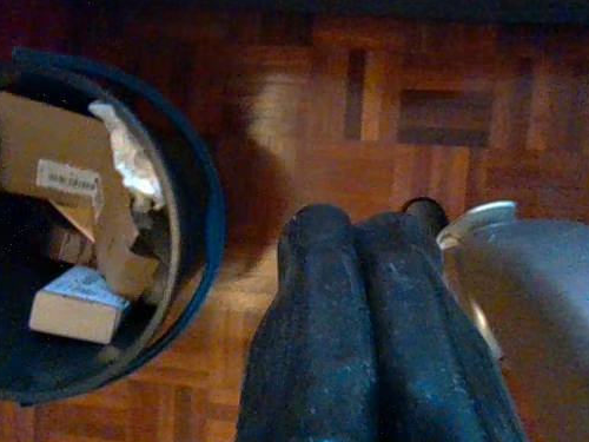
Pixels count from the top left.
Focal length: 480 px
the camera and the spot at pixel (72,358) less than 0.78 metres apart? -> Yes
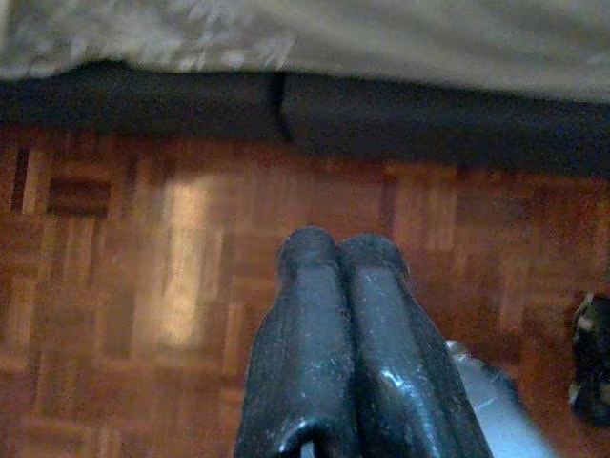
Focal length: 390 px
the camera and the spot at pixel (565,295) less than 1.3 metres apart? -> Yes
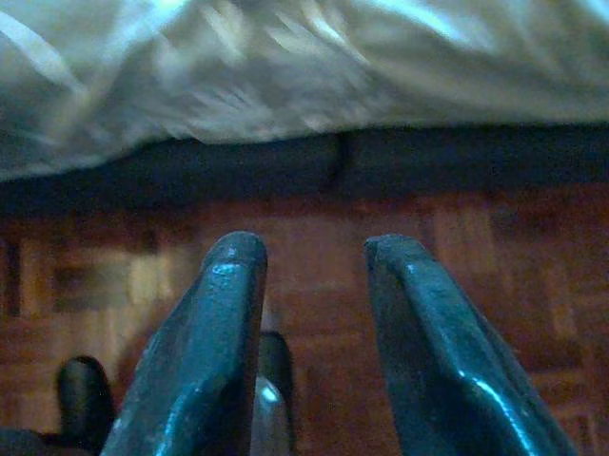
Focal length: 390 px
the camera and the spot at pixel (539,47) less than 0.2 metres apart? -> No
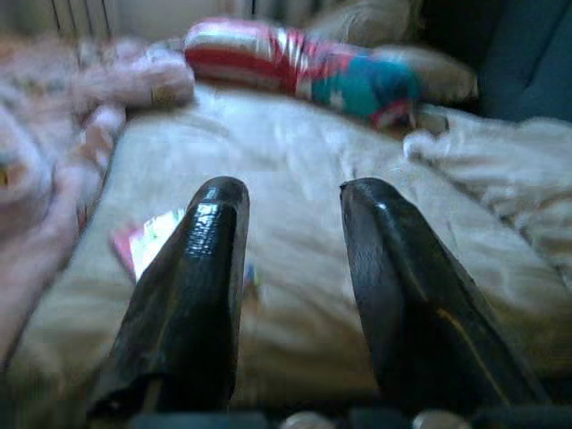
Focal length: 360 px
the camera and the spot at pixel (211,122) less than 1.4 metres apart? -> Yes
